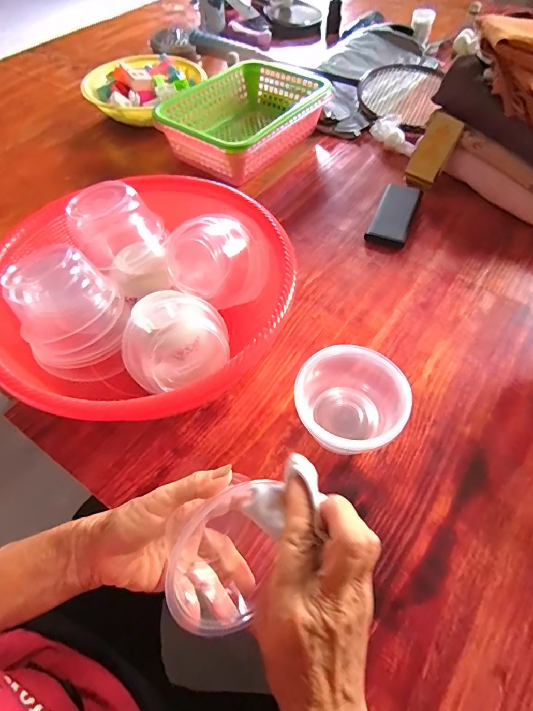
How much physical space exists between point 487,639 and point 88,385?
1.565 feet

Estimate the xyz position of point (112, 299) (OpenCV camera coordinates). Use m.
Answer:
(-0.176, -0.064, 0.457)

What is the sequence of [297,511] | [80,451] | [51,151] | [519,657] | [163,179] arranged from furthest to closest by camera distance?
[51,151] → [163,179] → [80,451] → [519,657] → [297,511]

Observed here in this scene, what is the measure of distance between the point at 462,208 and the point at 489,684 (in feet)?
2.172

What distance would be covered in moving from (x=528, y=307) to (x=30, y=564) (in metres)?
0.636

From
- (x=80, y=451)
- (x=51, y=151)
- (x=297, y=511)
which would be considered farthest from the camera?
(x=51, y=151)

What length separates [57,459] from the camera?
17.70 inches

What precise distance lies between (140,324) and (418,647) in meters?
0.403

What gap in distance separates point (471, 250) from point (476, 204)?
0.125 meters

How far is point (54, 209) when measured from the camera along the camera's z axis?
1.697ft

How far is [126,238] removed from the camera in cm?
51.9

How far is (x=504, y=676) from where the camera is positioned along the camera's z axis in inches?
13.42

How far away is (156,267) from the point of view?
499 millimetres

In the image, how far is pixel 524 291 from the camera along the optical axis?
57.4cm

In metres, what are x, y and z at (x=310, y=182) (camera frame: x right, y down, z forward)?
(0.082, -0.321, 0.745)

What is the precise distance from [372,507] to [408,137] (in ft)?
2.375

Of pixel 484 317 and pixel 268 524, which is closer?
pixel 268 524

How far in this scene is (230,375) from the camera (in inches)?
14.82

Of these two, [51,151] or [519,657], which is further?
[51,151]

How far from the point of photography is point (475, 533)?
403mm

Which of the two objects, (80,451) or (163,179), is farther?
(163,179)

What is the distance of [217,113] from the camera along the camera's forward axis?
819 millimetres

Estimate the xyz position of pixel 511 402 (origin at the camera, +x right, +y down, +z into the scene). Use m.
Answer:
(0.294, 0.056, 0.481)
